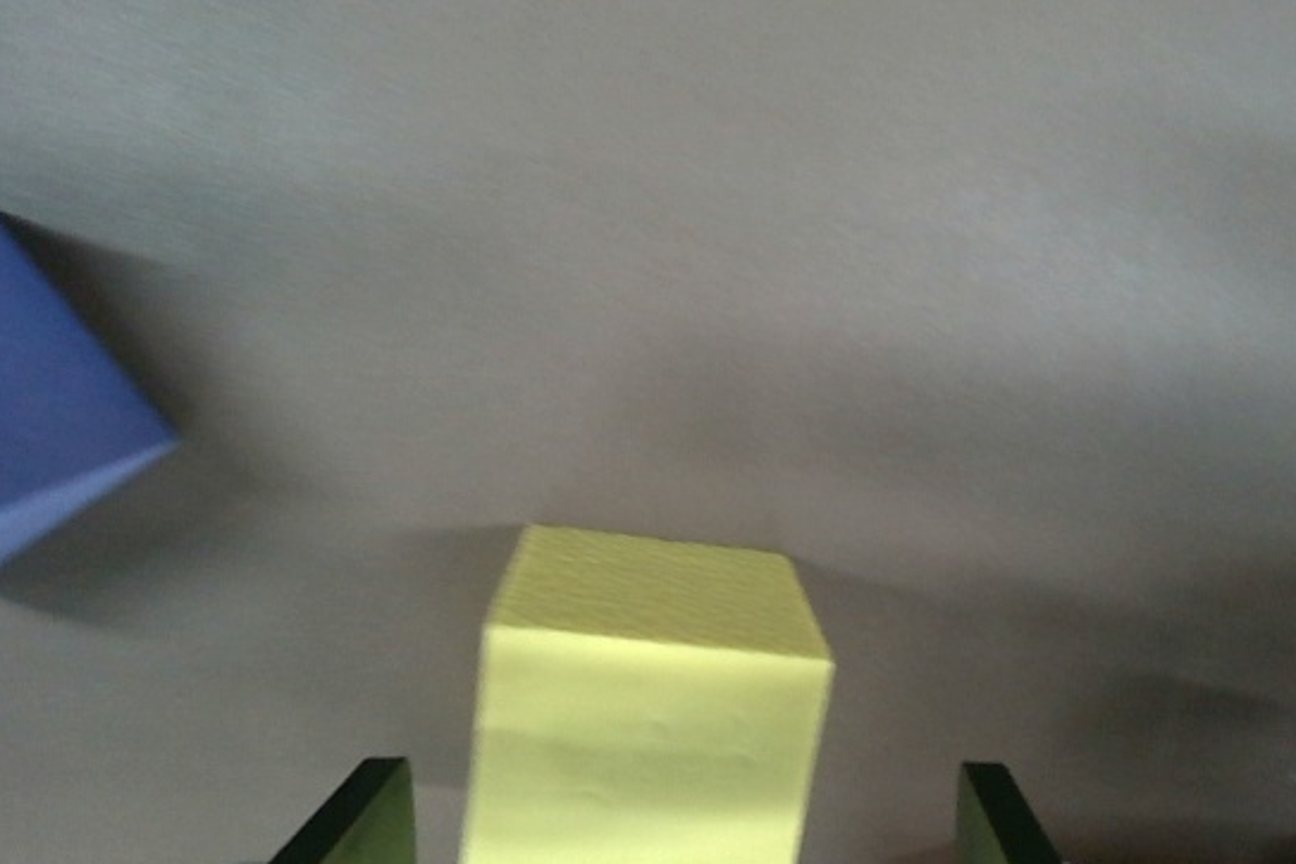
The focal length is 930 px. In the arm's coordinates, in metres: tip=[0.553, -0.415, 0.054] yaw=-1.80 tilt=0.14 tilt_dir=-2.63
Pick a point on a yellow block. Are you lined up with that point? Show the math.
Yellow block: pixel (652, 669)
Spot straight below the gripper: (684, 807)
Gap right in the picture: about -0.005 m
Gap up in the picture: about 0.027 m
Picture right, in the arm's axes = (cos(yaw), sin(yaw)) = (cos(-1.80), sin(-1.80)) = (-0.227, -0.974)
Picture up, in the arm's axes = (-sin(yaw), cos(yaw)) = (0.974, -0.227)
Move = gap right * picture right + gap up * picture up = -0.005 * (-0.227, -0.974) + 0.027 * (0.974, -0.227) = (0.027, -0.001) m
Target = tip + move = (0.553, -0.415) + (0.027, -0.001) = (0.580, -0.416) m
Distance to move = sqrt(0.027^2 + (-0.001)^2) = 0.027 m
Lined up (within 0.02 m)? 0.027 >= 0.02, so no
